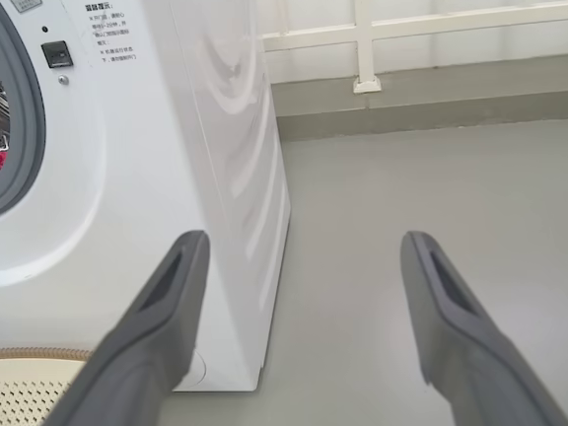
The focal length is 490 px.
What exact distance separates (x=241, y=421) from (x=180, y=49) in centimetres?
45.9

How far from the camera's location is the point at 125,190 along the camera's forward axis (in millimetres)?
464

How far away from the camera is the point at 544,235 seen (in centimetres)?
83.2

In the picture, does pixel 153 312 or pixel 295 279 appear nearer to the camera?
pixel 153 312

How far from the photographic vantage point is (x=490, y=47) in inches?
52.33

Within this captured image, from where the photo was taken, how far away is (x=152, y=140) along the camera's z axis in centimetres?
43.0

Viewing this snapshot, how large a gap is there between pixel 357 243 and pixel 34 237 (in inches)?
21.75

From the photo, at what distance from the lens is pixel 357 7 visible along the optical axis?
1222mm

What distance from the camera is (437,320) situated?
0.280 ft

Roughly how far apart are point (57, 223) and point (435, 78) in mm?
1111

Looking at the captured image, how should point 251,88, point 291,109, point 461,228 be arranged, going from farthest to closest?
point 291,109 → point 461,228 → point 251,88

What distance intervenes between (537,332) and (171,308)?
70.3 cm

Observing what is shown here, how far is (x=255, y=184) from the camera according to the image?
69.3 cm

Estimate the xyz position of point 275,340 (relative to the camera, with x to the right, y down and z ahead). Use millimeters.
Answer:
(-13, 193, 732)

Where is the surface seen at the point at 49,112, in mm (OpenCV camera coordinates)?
(-219, -93, 451)

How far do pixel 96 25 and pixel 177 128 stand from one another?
0.335 ft

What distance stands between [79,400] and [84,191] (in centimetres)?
45.7

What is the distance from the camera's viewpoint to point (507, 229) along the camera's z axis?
2.831 ft

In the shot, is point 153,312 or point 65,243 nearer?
point 153,312

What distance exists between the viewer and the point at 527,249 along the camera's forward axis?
0.809m

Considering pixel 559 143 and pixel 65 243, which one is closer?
pixel 65 243

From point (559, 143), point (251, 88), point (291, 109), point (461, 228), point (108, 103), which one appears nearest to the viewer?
point (108, 103)

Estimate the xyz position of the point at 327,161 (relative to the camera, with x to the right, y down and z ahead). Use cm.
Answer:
(10.7, -12.7, 119.1)
